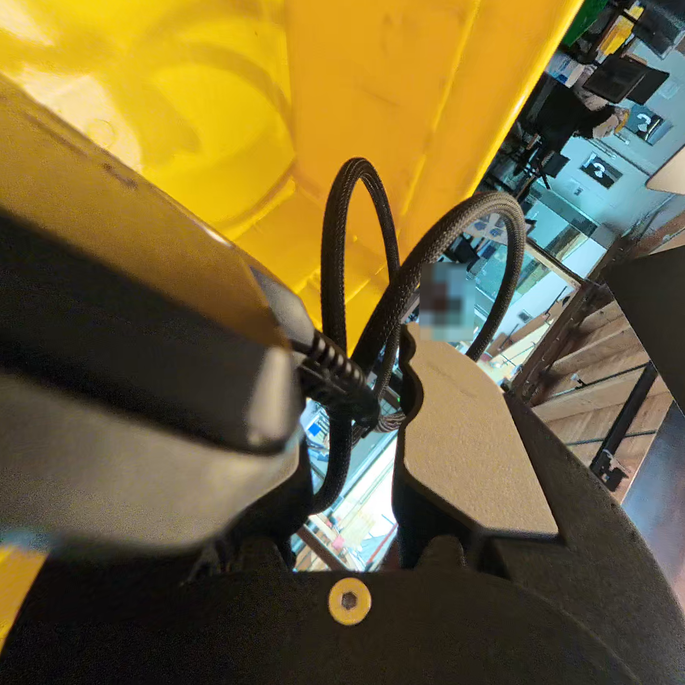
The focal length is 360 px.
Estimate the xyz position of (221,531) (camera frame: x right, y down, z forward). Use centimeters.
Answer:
(-2.1, 3.3, 6.2)

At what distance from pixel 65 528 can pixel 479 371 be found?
9.2 centimetres

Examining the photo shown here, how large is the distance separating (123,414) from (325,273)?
2.87 inches

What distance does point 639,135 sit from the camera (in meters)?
4.865

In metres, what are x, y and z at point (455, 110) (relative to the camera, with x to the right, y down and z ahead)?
(0.042, -0.086, 0.135)

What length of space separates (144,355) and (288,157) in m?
0.203

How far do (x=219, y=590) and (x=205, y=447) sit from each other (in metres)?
0.021

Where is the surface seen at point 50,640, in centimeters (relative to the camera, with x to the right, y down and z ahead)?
(-4.0, 4.1, 5.0)

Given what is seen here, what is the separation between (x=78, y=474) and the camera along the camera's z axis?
0.041 m

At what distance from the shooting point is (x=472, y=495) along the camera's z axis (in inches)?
2.61

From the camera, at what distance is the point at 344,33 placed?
141 mm

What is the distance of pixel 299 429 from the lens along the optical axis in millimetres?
74

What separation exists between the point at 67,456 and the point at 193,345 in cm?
1.8

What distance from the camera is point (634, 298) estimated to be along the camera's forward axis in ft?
0.959

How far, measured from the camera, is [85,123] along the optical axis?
12.7cm

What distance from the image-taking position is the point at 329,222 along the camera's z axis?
10.7 cm

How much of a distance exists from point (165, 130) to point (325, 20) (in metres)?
0.075

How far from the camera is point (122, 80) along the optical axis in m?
0.126
